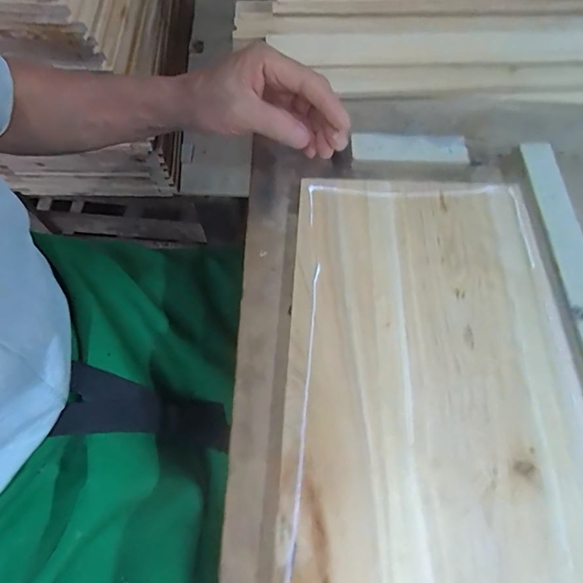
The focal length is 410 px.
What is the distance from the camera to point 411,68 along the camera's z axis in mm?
424

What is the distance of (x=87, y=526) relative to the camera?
0.986 feet

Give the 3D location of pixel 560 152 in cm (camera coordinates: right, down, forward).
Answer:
(25.7, -13.3, 39.6)

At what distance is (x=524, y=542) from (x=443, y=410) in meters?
0.090

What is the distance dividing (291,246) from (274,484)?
0.180 metres

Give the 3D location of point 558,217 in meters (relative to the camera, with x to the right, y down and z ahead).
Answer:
(0.225, -0.063, 0.348)

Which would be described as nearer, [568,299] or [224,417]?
[568,299]

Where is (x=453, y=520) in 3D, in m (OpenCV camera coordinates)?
(0.104, 0.146, 0.264)

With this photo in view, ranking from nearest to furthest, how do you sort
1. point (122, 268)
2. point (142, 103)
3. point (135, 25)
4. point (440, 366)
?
point (440, 366) → point (142, 103) → point (122, 268) → point (135, 25)

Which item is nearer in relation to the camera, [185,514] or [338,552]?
[338,552]

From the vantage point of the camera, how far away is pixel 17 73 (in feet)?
1.107

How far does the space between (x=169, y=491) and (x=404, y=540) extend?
0.193 meters

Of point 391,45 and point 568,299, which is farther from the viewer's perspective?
point 391,45

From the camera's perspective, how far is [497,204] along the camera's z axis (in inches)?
14.00

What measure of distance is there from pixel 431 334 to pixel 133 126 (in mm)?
300

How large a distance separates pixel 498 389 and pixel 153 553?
30.1 centimetres

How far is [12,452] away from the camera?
28.5 centimetres

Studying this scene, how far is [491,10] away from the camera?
43.7 cm

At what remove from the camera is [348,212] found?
1.155 feet

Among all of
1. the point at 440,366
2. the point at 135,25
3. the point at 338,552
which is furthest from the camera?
the point at 135,25

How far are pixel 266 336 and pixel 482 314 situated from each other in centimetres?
16.7

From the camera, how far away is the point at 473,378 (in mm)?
301

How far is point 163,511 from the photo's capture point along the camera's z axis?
343 millimetres
